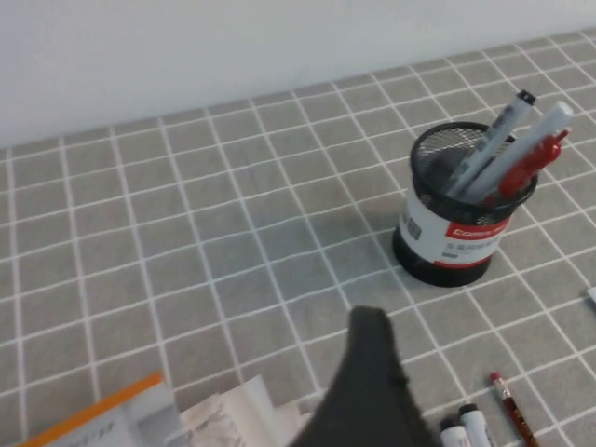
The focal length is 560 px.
What's the depth of the point at 486,87 in this frame, in centimetres? Answer in JSON.
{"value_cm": 62.3}
Given 12 centimeters, is the point at 360,355 nearer the camera than that? Answer in JSON.
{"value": true}
What's the camera depth reading for the point at 155,61, in centimetres? Answer in JSON.
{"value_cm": 54.7}
